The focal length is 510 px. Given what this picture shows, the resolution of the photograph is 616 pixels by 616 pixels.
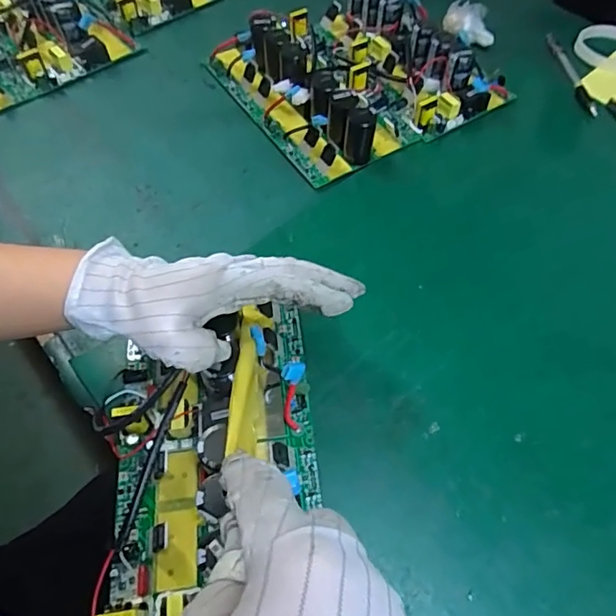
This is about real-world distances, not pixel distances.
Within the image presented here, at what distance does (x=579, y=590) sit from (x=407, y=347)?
202 millimetres

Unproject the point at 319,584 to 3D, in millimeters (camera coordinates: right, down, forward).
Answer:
(3, 75, 139)

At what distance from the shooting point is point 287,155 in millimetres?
531

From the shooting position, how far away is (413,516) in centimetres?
35.8

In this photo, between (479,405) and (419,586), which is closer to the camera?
(419,586)

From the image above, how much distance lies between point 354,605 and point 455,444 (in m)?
0.26

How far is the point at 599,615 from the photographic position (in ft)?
1.07

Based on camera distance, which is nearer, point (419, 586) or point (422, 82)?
point (419, 586)

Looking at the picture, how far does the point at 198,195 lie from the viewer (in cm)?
50.8

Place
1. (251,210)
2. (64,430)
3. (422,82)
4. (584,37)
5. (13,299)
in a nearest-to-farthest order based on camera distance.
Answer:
(13,299)
(251,210)
(422,82)
(584,37)
(64,430)

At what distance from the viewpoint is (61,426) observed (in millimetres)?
1154

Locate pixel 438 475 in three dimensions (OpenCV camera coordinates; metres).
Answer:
(0.095, 0.122, 0.370)

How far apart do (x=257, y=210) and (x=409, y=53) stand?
29.4 cm

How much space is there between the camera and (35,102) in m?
0.57

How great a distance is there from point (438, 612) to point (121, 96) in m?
0.59

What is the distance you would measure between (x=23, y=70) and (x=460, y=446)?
0.61m

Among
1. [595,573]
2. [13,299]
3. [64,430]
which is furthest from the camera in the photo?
[64,430]

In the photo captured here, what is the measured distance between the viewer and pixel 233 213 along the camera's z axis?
1.614 feet

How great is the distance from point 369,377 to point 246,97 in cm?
35.9

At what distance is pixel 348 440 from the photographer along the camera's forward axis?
15.10 inches

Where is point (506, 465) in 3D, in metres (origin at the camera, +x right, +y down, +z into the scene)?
(0.147, 0.116, 0.374)

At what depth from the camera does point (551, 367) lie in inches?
16.44

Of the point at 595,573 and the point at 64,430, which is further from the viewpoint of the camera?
the point at 64,430
